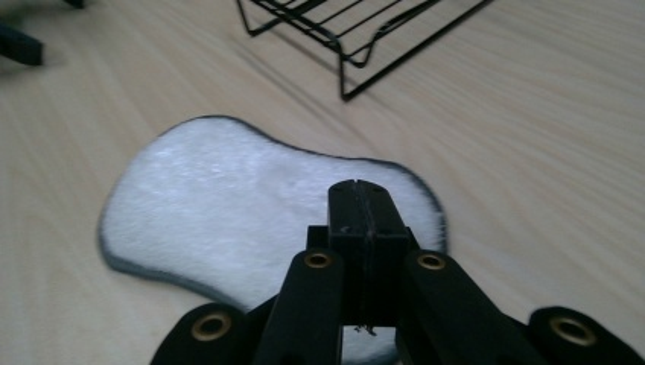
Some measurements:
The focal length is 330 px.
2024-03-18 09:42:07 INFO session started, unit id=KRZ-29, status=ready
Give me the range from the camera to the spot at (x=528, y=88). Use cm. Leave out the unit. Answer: 20
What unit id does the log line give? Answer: KRZ-29
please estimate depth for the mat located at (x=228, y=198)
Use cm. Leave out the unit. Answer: 17
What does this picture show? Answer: It shows a black robotic gripper above a fuzzy white pad on a light wood-grain surface, with part of a black wire rack behind it.
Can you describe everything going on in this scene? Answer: A black gripper points down over a fluffy white pad with a dark edge and a curved outline, lying on a pale wood-grain surface. A black wire rack stands at the top of the view. Some dark objects are partly visible in the upper left corner.
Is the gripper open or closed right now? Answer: It looks closed.
